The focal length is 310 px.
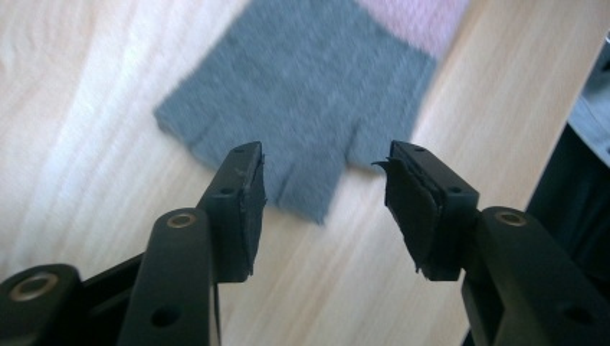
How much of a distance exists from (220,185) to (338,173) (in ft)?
0.307

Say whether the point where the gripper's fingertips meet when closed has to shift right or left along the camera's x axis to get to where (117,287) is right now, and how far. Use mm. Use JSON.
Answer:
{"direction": "left", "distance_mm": 51}

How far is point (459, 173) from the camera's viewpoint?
0.179 metres

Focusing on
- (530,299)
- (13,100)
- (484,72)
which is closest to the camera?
(530,299)

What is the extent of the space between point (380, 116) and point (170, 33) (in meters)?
0.119

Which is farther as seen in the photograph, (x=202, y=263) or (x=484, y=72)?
(x=484, y=72)

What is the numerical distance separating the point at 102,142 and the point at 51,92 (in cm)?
3.3

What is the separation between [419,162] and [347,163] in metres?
0.076

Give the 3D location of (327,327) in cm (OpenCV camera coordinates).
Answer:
(1.2, 8.1, 16.4)

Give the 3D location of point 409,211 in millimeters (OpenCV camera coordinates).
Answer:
(32, 12, 95)

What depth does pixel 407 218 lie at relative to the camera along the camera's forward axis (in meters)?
0.097

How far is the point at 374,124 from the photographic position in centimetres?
17.3

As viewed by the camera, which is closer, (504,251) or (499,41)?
(504,251)

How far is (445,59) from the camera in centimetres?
18.1

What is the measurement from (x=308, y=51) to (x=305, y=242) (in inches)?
4.05

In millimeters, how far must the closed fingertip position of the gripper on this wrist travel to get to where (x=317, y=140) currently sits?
59

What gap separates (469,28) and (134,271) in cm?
20.9

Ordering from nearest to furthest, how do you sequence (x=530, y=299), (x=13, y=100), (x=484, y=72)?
(x=530, y=299) < (x=13, y=100) < (x=484, y=72)

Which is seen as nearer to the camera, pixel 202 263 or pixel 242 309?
pixel 202 263

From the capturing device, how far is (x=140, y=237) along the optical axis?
15.2 centimetres

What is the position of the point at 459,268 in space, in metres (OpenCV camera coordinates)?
(0.042, 0.026, 0.084)

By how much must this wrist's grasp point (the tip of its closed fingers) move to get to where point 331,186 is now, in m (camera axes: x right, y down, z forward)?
(0.005, 0.000, 0.054)

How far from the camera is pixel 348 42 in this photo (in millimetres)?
173

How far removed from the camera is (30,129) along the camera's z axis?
147 millimetres

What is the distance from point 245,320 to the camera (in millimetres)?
158

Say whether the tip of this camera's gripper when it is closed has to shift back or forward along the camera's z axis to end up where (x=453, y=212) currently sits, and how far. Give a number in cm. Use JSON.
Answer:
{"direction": "back", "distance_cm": 3.6}

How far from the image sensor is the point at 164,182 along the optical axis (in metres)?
0.155
